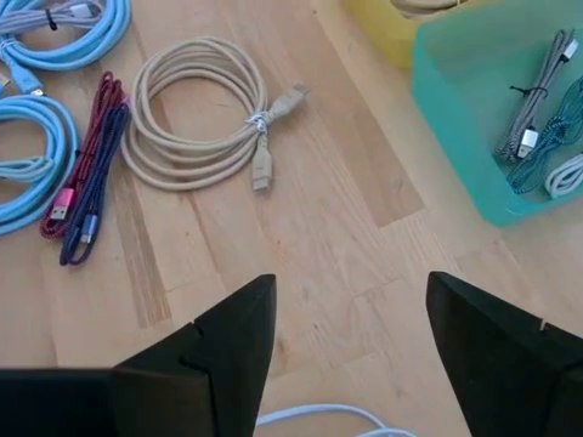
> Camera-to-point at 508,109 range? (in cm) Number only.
36.9
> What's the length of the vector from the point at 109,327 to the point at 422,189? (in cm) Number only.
28.6
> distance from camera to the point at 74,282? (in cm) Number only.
33.6
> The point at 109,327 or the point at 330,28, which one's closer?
point at 109,327
